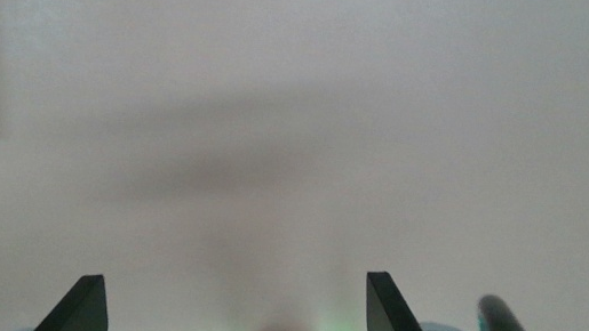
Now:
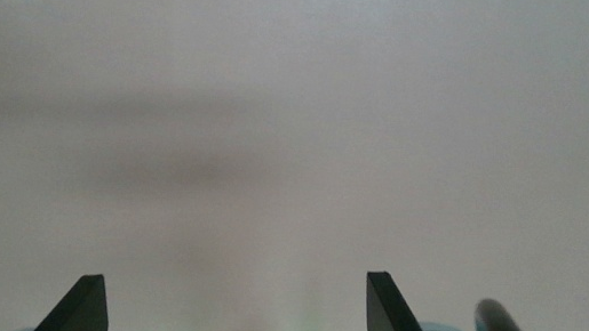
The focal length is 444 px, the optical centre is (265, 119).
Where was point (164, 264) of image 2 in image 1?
[192, 258]
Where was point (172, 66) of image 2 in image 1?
[171, 65]
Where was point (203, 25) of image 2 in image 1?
[195, 20]
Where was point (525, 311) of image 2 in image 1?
[575, 278]
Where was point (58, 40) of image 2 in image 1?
[64, 54]
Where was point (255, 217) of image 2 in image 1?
[274, 205]
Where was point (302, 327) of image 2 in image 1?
[336, 310]
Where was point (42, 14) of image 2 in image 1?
[46, 31]
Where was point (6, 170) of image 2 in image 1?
[36, 182]
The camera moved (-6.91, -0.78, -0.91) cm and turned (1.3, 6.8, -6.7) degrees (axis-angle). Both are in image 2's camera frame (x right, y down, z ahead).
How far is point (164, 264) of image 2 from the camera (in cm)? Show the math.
Match in image 1: (192, 258)
Lens distortion: small
Corrected for the turn = (192, 258) rotated by (-1.3, -6.8, 6.7) degrees = (119, 260)
Disparity in x = 119 - 164 = -45 px
Pixels from centre = 119 - 265 = -146 px
Depth = (focal length * move right - pixels from centre * move ahead) / disparity = (444 * (-6.91) - (-146) * (-0.91)) / (-45) = (-3068.04 - 132.86) / (-45) = -3200.9 / (-45) = 71.1 cm
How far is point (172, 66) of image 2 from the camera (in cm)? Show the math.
Match in image 1: (171, 65)
Lens distortion: small
Corrected for the turn = (171, 65) rotated by (-1.3, -6.8, 6.7) degrees = (121, 60)
Disparity in x = 121 - 172 = -51 px
Pixels from centre = 121 - 265 = -144 px
Depth = (focal length * move right - pixels from centre * move ahead) / disparity = (444 * (-6.91) - (-144) * (-0.91)) / (-51) = (-3068.04 - 131.04) / (-51) = -3199.08 / (-51) = 62.7 cm
